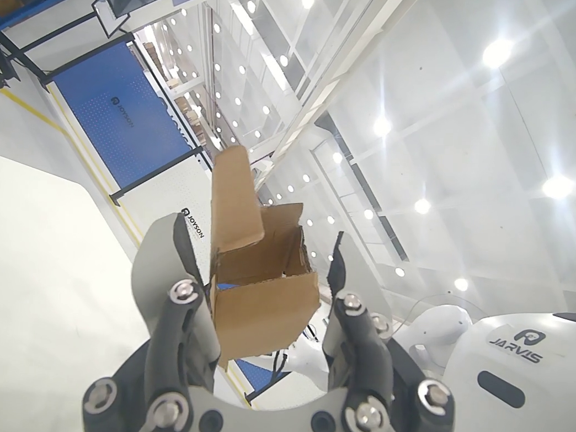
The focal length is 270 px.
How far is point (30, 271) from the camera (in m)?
0.324
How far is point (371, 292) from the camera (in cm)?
9.7
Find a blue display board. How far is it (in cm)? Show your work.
Position in the image: (107, 90)
Edge pixels: (88, 59), (155, 169)
Size in the image = √((155 − 88)² + (169 − 59)²) = 129 px
Physical size ≈ 145.1 cm
Depth = focal length × physical size ÷ size in the image = 270 × 145.1 ÷ 129 = 303.7 cm
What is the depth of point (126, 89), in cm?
286.1
